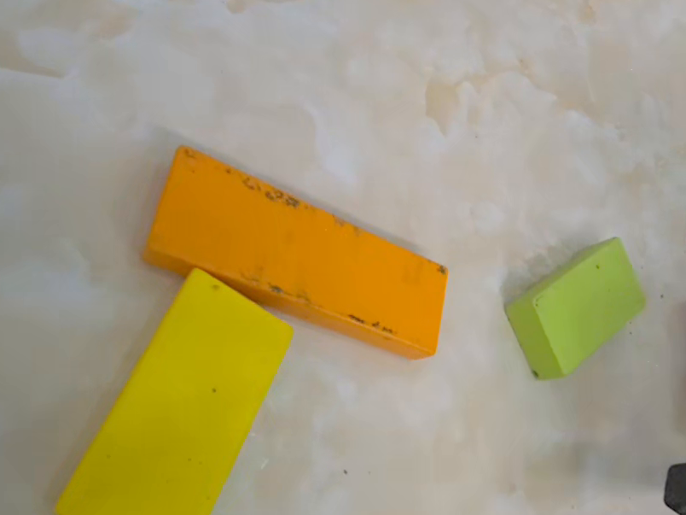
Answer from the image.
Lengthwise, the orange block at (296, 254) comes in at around 8.5cm.
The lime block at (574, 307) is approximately 3.3cm in width.
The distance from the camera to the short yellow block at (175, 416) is 13.4cm.
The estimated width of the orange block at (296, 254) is 3.0cm.
